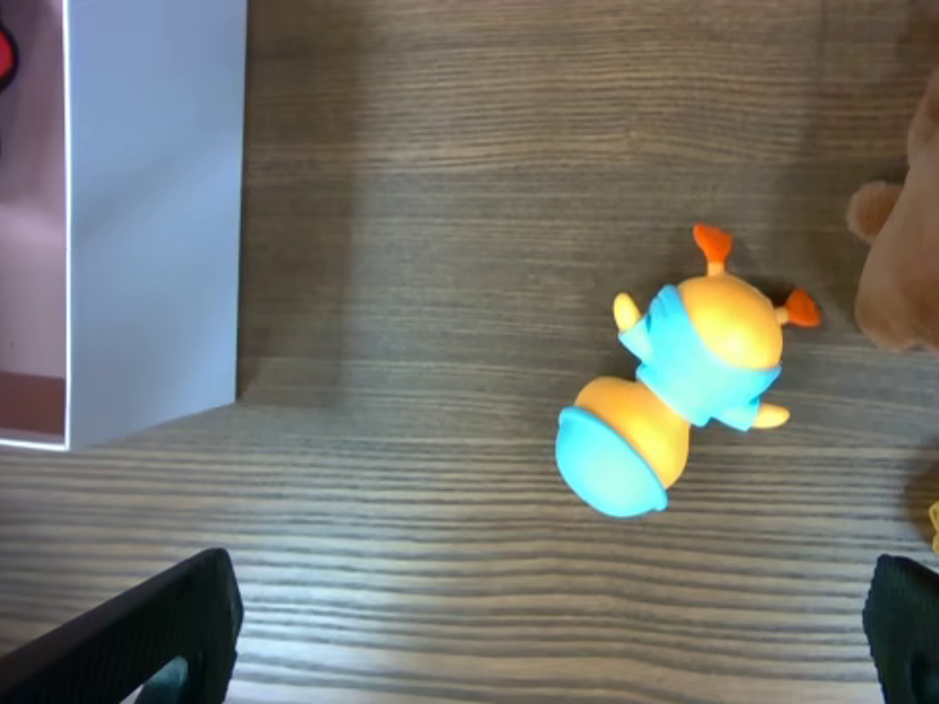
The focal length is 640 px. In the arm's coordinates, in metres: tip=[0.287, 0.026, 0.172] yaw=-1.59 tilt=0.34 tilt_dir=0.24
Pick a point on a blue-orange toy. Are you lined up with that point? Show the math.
Blue-orange toy: pixel (691, 382)
Spot straight below the gripper: (593, 407)
Error right in the picture ≈ 0.036 m
Error up in the picture ≈ 0.010 m
Picture right, in the arm's axes = (cos(yaw), sin(yaw)) = (cos(-1.59), sin(-1.59)) = (-0.019, -1.000)
Picture up, in the arm's axes = (-sin(yaw), cos(yaw)) = (1.000, -0.019)
Move = error right × picture right + error up × picture up = 0.036 × (-0.019, -1.000) + 0.010 × (1.000, -0.019) = (0.009, -0.036) m
Goal = tip + move = (0.287, 0.026) + (0.009, -0.036) = (0.296, -0.010) m
Distance to move = √(0.009² + (-0.036)²) = 0.037 m
Lined up (within 0.02 m)? 0.037 ≥ 0.02, so no
